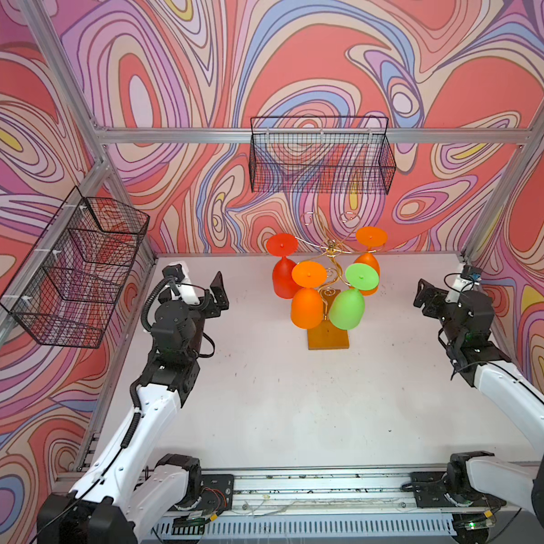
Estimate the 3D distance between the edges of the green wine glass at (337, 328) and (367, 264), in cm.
18.5
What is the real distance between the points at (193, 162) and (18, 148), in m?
0.427
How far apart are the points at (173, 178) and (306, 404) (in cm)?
79.0
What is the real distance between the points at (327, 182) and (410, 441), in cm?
78.6
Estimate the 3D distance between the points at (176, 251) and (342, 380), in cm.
78.2
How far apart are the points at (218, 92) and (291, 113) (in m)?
0.198
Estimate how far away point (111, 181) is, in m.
1.011
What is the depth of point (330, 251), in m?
0.808
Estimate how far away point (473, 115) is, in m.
0.922
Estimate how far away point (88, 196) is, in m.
0.831
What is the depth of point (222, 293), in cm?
69.8
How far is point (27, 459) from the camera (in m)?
0.684
